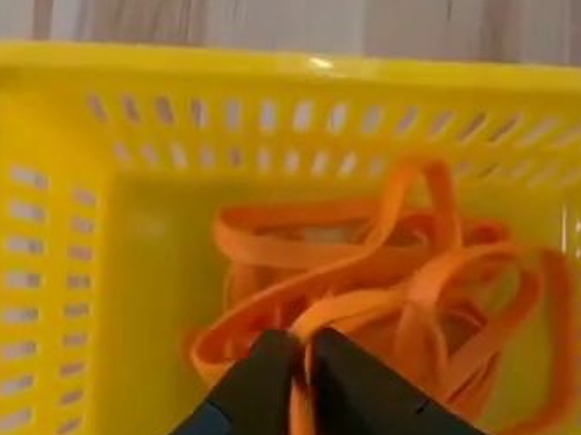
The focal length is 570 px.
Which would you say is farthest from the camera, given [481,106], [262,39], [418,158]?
[262,39]

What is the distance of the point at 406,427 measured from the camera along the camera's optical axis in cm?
6.6

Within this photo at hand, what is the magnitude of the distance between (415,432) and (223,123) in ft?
0.25

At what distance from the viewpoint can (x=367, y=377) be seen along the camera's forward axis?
0.266ft

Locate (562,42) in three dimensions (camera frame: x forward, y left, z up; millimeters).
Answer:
(165, -75, 48)

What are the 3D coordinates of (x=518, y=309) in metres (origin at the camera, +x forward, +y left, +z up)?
(0.144, -0.056, -0.023)

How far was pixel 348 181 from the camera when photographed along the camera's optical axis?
14.7 cm

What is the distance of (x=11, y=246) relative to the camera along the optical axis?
0.11 meters

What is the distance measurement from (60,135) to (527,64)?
125 mm

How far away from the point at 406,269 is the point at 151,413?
7.4 centimetres

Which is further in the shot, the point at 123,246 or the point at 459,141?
the point at 123,246

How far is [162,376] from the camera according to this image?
0.14 meters

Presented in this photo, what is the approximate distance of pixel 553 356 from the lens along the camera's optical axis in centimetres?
15.2

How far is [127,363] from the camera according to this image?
14.4 centimetres

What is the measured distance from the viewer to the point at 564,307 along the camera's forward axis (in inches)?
6.00

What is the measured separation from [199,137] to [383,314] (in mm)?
56

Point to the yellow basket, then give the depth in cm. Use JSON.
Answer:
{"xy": [21, 288], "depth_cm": 10.9}

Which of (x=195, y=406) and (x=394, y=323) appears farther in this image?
(x=195, y=406)
